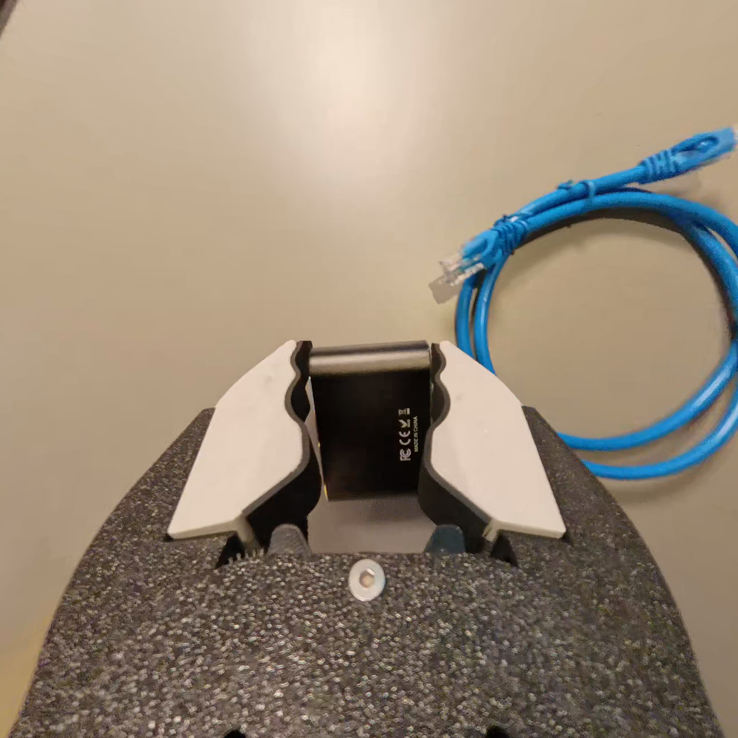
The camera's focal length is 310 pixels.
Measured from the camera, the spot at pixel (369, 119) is 0.16 m away.
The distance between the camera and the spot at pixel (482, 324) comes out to 0.15 m.
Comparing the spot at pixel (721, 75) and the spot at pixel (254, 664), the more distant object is the spot at pixel (721, 75).
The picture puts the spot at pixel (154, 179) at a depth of 0.17 m.
